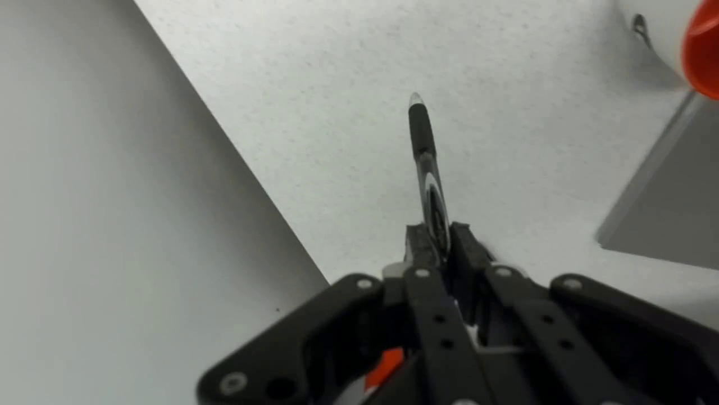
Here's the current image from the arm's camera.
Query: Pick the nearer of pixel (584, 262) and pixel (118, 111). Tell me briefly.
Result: The nearer one is pixel (118, 111).
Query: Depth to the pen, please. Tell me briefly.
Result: I'd say 6.8 inches.
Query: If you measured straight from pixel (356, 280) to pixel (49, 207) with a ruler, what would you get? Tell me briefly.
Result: Just about 12.4 inches.
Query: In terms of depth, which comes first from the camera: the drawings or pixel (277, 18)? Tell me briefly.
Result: I don't see the drawings anywhere in the frame.
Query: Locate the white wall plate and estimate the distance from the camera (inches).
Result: This photo doesn't show any white wall plate.
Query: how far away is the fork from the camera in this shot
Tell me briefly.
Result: No fork in view, so I can't say.
